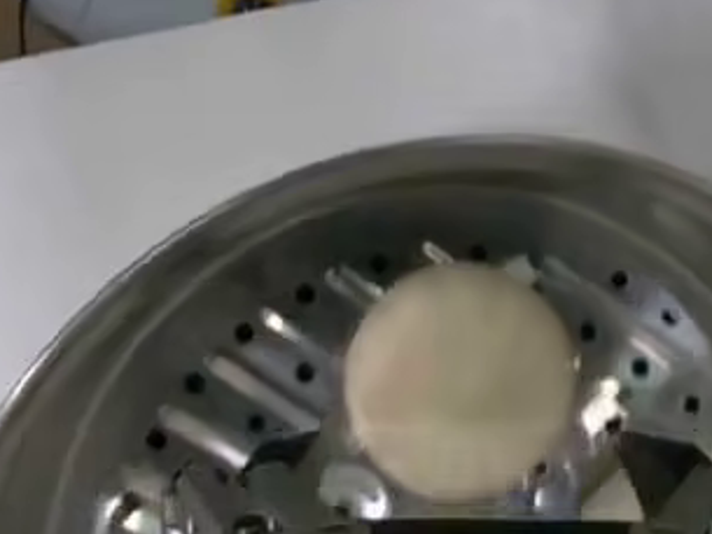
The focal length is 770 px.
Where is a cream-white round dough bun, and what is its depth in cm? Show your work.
Pixel: (461, 367)
Endpoints: (375, 464), (540, 299)
Apparent span = sqrt((540 - 375)^2 + (464 - 299)^2) = 233 px
Actual span ≈ 7.6 cm
Depth = focal length * actual span / apparent span = 770 * 7.6 / 233 = 25.1 cm
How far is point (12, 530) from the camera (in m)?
0.211
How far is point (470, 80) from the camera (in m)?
0.429
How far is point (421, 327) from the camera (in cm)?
24.5
